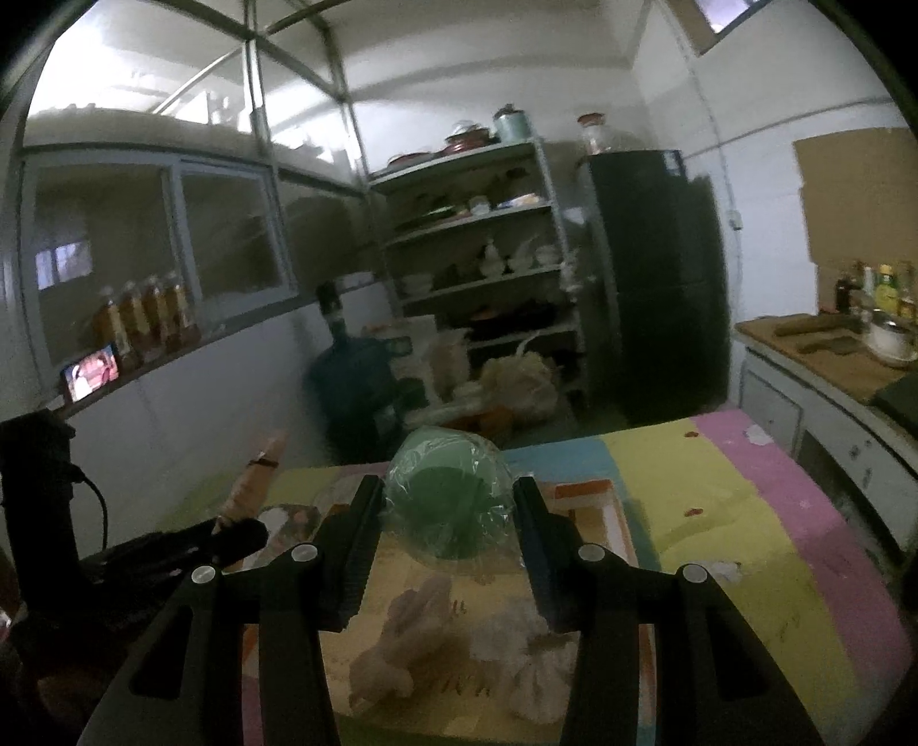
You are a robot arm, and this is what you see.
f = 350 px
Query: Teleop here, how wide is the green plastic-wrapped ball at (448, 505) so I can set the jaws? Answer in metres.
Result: About 0.04 m.
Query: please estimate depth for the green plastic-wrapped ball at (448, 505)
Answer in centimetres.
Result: About 10 cm.
